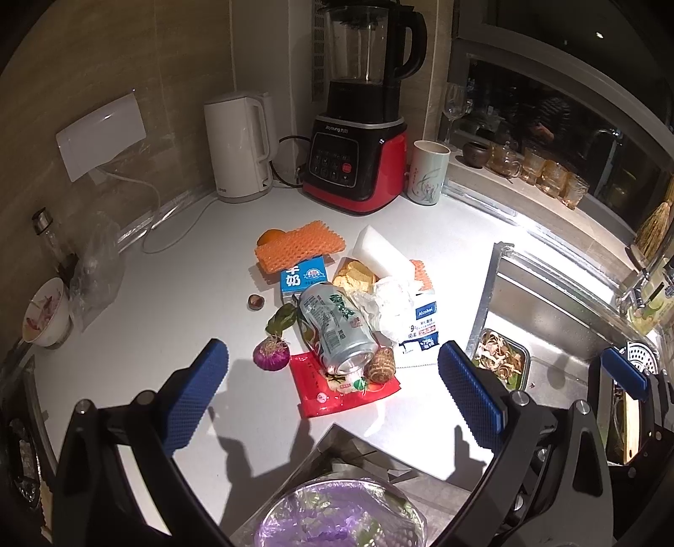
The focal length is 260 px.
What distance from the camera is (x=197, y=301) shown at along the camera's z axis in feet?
1.25

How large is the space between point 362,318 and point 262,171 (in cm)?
43.4

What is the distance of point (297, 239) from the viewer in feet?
1.26

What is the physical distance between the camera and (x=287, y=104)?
19.21 inches

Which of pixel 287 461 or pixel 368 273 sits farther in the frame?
pixel 368 273

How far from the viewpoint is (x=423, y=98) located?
48.6cm

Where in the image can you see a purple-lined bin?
(337, 520)

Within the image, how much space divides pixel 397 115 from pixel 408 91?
0.13m

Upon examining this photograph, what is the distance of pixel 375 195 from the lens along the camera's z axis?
508mm

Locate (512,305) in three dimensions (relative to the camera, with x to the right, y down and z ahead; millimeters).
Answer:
(458, 79, 542)

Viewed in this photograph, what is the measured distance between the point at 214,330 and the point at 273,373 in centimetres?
11.3

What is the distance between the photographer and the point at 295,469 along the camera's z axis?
0.737 feet

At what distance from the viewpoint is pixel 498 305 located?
0.57 metres

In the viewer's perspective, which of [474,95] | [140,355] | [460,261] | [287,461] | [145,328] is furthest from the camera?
[474,95]

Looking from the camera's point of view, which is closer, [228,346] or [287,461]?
[287,461]

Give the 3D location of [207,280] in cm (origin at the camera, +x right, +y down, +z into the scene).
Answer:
(-21.4, 1.1, 41.2)

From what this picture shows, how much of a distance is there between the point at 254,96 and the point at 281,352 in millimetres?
471

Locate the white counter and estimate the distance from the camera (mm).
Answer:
[169,295], 387 mm

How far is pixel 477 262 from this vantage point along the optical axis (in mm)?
447
